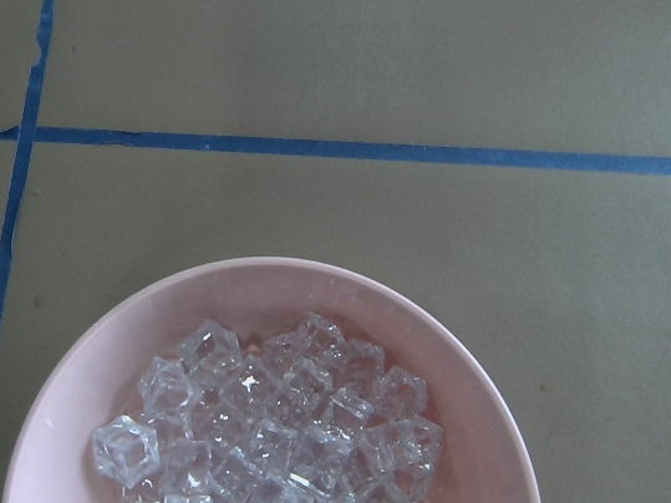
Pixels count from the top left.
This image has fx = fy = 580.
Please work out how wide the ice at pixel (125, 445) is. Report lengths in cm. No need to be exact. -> About 3 centimeters across.
